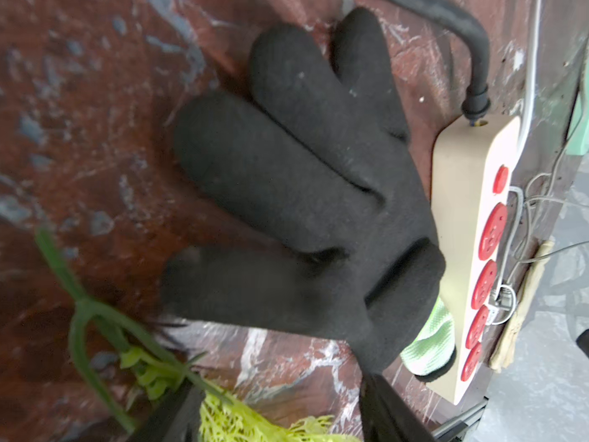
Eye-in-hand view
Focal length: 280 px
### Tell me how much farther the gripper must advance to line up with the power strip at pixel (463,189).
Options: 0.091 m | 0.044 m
0.091 m

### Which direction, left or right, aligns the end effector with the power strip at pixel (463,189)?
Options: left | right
right

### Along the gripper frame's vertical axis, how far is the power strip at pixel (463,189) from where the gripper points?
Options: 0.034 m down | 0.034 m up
0.034 m up

